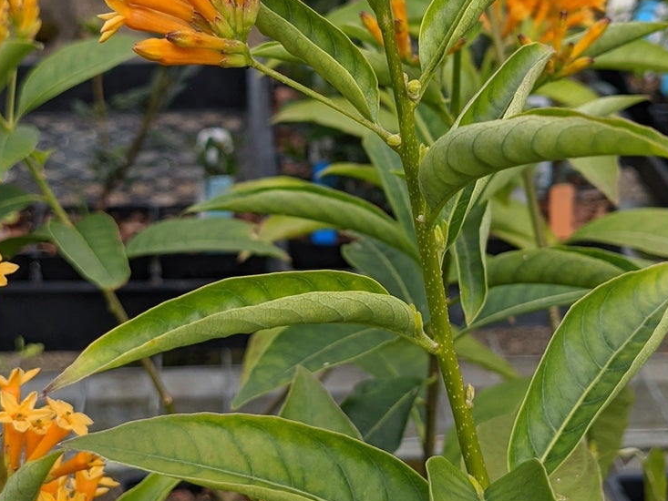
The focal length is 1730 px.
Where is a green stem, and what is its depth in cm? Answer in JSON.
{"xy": [432, 267], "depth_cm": 45.0}
